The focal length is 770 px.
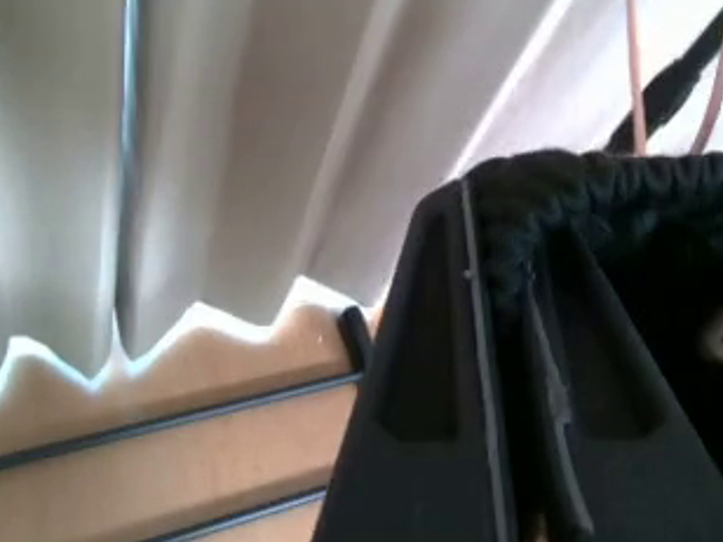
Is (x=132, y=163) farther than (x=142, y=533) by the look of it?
No

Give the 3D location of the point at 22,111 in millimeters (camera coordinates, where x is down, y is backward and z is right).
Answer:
(-146, -718, -307)

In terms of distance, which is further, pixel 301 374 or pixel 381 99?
pixel 301 374

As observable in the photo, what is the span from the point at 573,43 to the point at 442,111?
0.557 ft

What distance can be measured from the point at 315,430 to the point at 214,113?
57.5 centimetres

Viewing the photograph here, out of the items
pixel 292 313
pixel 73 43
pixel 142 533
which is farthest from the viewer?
pixel 292 313

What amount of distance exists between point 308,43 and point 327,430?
656 mm

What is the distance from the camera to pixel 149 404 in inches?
45.65

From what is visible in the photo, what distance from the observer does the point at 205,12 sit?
0.68 metres

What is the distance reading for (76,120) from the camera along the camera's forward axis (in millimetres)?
745

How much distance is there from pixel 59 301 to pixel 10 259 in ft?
0.34

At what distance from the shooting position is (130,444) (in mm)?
1126

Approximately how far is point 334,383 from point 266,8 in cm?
68.8

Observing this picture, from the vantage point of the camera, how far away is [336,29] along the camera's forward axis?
29.39 inches

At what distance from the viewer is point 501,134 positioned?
0.95 m

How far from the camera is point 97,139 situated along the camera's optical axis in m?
0.77

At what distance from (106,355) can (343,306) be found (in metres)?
0.38

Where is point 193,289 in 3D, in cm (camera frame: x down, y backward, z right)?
(2.6, -115.7, -24.5)

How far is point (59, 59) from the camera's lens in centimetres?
67.4

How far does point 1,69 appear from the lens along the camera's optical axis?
667 millimetres

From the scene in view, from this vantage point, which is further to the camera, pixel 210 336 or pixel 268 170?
pixel 210 336

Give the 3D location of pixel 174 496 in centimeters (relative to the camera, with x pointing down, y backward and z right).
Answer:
(31.4, -110.4, -25.7)

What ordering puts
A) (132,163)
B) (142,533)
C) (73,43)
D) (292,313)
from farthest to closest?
1. (292,313)
2. (142,533)
3. (132,163)
4. (73,43)
